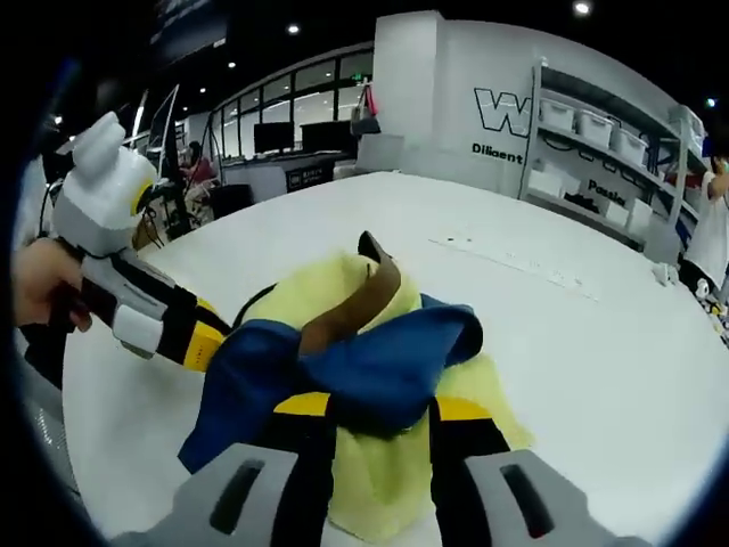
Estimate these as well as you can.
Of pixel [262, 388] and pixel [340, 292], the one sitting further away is pixel [340, 292].
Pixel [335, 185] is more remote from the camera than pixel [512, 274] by 41.3 cm.
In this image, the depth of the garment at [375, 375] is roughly 11.5 cm.
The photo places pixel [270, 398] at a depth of 10.5 cm.
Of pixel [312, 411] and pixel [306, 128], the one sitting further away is pixel [306, 128].
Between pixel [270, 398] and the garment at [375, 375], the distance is 5.6 cm.
